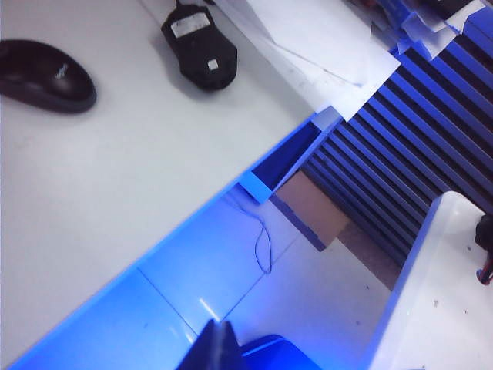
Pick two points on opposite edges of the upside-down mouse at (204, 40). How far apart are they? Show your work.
Physical size ≈ 6.2 cm
Endpoints: (178, 60), (219, 30)
Size in the image = √((219 − 178)² + (60 − 30)²) = 51 px
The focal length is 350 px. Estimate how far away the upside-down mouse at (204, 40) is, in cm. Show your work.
Distance from the camera = focal length × physical size / size in the image = 350 × 6.2 / 51 = 42.5 cm
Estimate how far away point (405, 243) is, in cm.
127.8
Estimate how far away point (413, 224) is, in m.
1.205
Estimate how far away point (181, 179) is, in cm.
35.8
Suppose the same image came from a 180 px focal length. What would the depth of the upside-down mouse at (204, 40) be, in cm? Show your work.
Distance from the camera = focal length × physical size / size in the image = 180 × 6.2 / 51 = 21.9 cm
